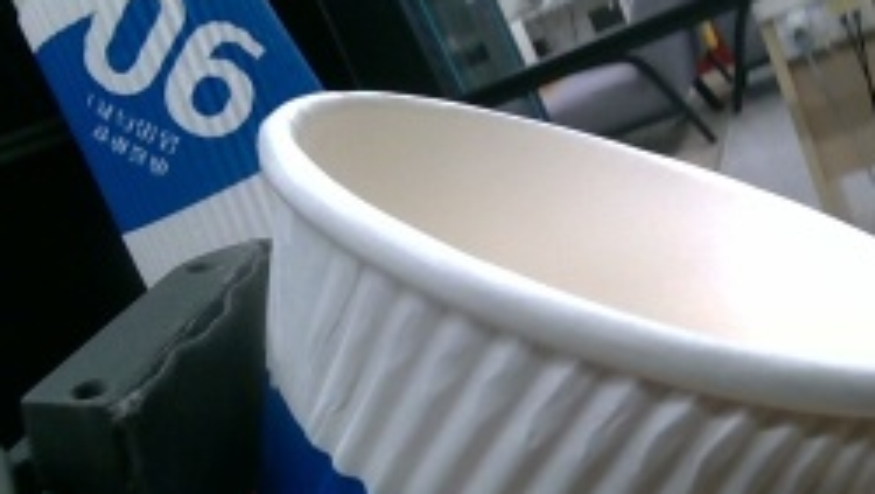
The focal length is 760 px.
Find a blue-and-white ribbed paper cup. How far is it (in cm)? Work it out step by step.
Location: (159, 36)
Edges: (76, 133), (284, 31)
Apparent size = √((284 - 76)² + (133 - 31)²) = 232 px
True size ≈ 6.0 cm
Distance = focal length × true size / apparent size = 760 × 6.0 / 232 = 19.7 cm
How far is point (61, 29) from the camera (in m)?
0.19
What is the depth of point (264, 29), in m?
0.21
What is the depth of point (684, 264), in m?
0.12
